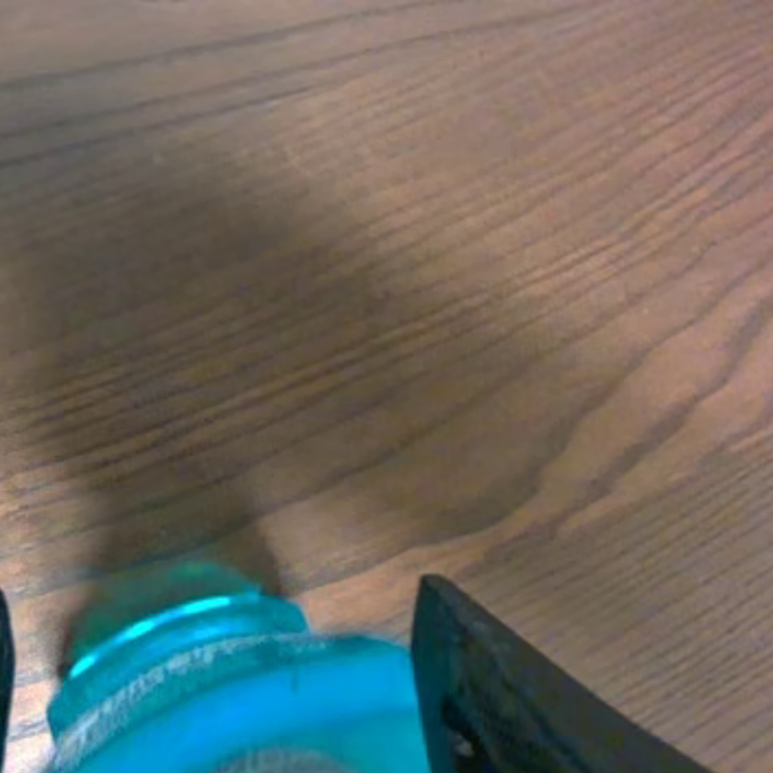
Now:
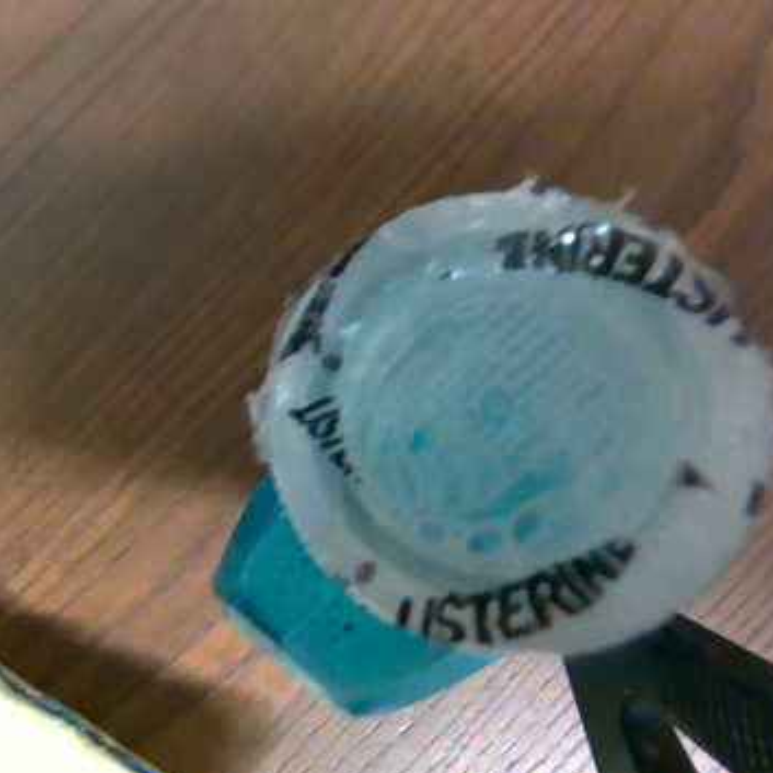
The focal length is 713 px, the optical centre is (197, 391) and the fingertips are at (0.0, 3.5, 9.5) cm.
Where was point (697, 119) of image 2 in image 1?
[519, 446]
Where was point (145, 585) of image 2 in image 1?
out of view
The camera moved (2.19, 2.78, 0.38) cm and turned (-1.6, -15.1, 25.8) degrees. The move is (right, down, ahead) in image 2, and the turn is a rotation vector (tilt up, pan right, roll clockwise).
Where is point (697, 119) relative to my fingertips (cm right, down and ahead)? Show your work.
Same point in image 1: (519, 446)
Lens distortion: small
Without the rotation = (519, 446) rotated by (1.6, 15.1, -25.8) degrees = (762, 216)
Shift in y = 216 - 119 = 97 px
Pixels from centre = 216 - 391 = -175 px
Depth = (focal length * move down - pixels from centre * move ahead) / shift = (713 * 2.78 - (-175) * 0.38) / 97 = (1982.14 - (-66.5)) / 97 = 2048.64 / 97 = 21.1 cm
Right of the camera: about 15.0 cm
Down from the camera: about -8.2 cm
From the fingertips = (right, down, depth) - fingertips = (15.0, -8.2, 21.1) - (0.0, 3.5, 9.5) = (15.0, -11.7, 11.6) cm
Between the fingers? no
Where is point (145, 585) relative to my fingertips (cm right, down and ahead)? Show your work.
Same point in image 1: out of view, so can't triangulate
Depth: about 22.6 cm
Right of the camera = (x - centre x) * depth / focal length = (145 - 197) * 22.6 / 713 = -1.6 cm
Down from the camera = (y - centre y) * depth / focal length = (585 - 391) * 22.6 / 713 = 6.1 cm
From the fingertips = (right, down, depth) - fingertips = (-1.6, 6.1, 22.6) - (0.0, 3.5, 9.5) = (-1.6, 2.6, 13.1) cm
Between the fingers? no
